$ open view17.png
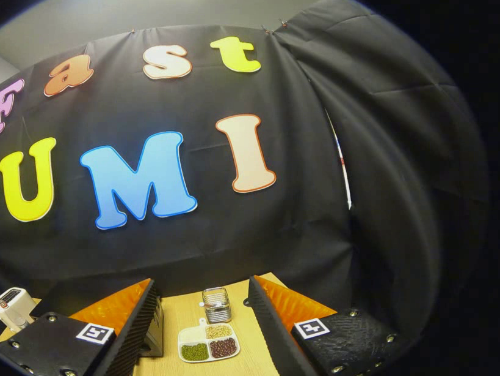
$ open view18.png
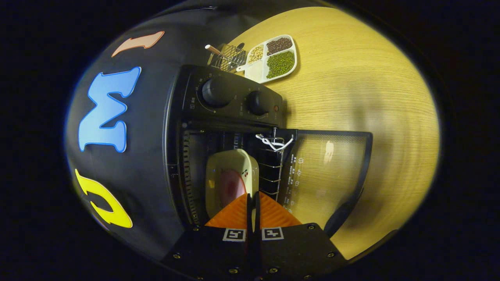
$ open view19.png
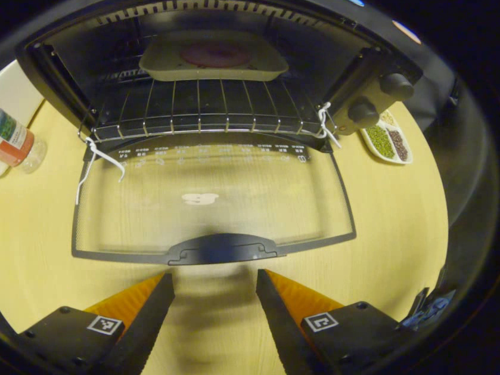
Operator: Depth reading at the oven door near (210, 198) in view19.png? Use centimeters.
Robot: It's 18.0 centimeters away.
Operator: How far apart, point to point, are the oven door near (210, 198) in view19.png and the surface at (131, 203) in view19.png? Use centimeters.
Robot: 8.0 centimeters or so.
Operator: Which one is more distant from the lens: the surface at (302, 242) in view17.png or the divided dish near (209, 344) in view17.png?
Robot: I think the surface at (302, 242) in view17.png.
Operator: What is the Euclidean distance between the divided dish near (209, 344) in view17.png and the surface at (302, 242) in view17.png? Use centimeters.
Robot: It's about 55.2 centimeters.
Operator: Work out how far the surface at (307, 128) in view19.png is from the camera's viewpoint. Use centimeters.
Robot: The depth is 18.4 centimeters.
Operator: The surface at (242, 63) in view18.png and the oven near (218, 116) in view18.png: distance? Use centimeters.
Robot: It comes to 28.4 centimeters.
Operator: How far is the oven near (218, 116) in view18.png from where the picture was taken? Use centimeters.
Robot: 12.4 centimeters or so.
